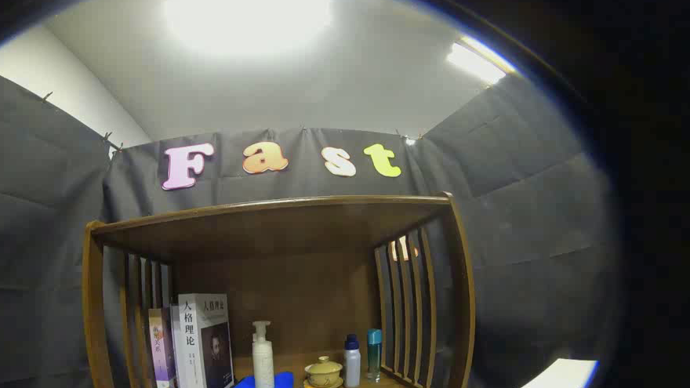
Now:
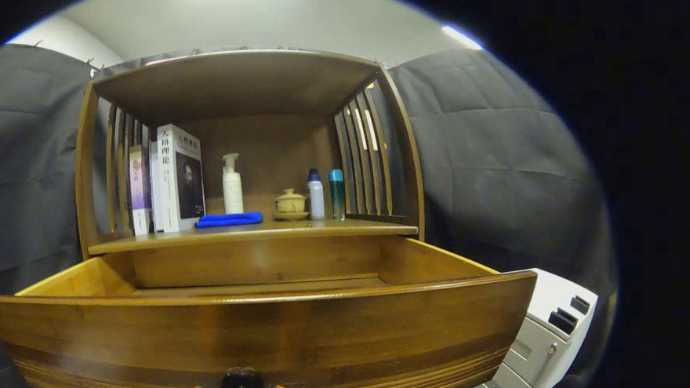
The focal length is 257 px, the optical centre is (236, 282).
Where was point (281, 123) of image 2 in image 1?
[315, 264]
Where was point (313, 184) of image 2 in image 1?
[350, 353]
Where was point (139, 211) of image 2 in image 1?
[162, 382]
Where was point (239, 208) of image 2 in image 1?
[270, 379]
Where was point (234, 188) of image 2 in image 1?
[264, 360]
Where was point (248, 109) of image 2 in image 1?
[280, 251]
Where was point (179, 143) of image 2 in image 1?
[204, 314]
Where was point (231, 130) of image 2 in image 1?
[260, 276]
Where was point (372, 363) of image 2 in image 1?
out of view
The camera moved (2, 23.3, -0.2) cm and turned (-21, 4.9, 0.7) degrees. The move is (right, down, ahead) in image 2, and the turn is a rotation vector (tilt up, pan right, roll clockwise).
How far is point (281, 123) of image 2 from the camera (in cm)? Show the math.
Same point in image 1: (315, 264)
Lens distortion: too large to triangulate
Estimated depth: about 57.7 cm
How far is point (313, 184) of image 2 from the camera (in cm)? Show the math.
Same point in image 1: (350, 353)
Lens distortion: too large to triangulate
Estimated depth: about 52.7 cm
